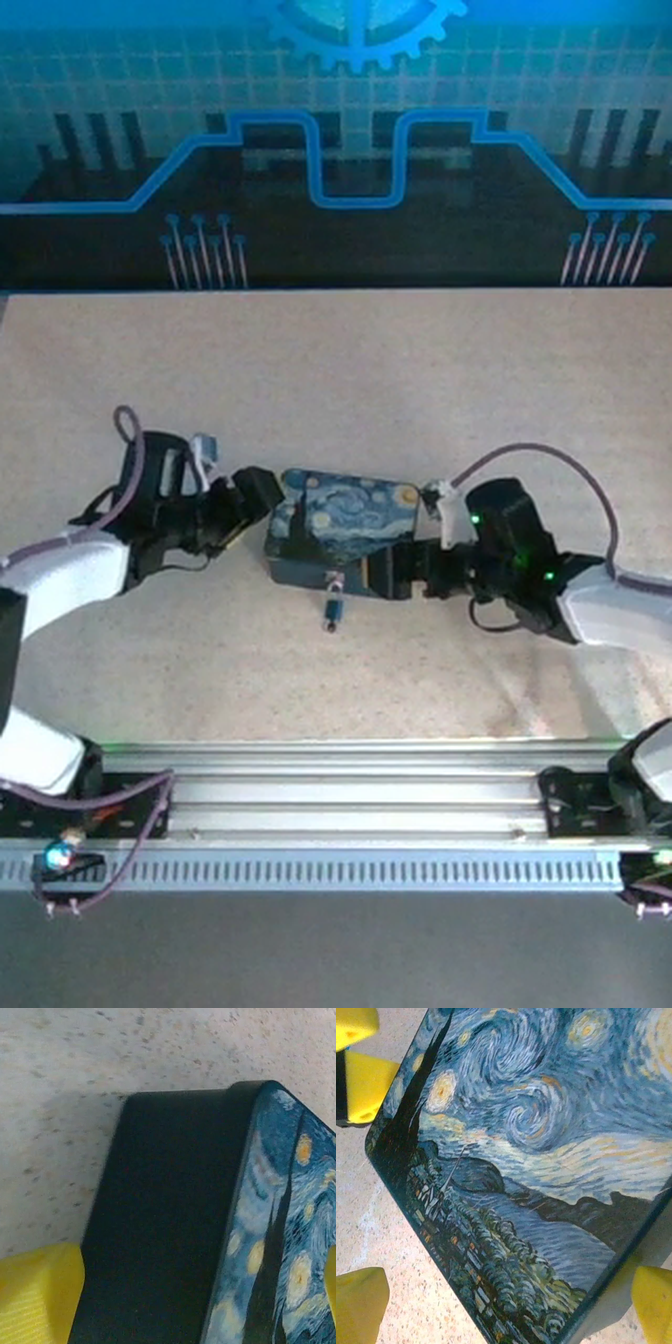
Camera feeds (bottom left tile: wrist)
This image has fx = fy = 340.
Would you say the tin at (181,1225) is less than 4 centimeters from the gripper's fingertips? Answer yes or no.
yes

